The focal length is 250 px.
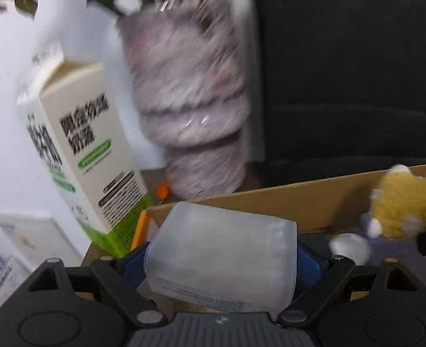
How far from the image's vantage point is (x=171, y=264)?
120 mm

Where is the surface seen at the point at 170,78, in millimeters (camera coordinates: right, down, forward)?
(-39, -86, 211)

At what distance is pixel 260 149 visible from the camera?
1.214 ft

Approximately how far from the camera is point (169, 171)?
12.47 inches

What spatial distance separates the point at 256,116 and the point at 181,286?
271 mm

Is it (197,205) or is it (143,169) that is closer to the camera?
(197,205)

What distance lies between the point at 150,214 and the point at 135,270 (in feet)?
0.352

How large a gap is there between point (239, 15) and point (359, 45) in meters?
0.156

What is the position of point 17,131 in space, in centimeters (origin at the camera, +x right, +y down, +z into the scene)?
(-43.9, -10.0, 41.8)

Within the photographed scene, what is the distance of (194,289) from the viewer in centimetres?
11.3

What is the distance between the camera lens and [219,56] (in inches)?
8.38

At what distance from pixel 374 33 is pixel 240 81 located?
0.490 ft

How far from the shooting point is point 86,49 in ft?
1.035

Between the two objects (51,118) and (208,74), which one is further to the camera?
(208,74)

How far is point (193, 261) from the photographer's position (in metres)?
0.121

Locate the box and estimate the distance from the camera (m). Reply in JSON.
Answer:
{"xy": [309, 197], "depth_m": 0.217}

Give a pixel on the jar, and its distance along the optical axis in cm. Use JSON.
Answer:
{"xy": [223, 260], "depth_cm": 12.1}

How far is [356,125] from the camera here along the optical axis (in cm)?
22.7

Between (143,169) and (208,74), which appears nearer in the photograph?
(208,74)
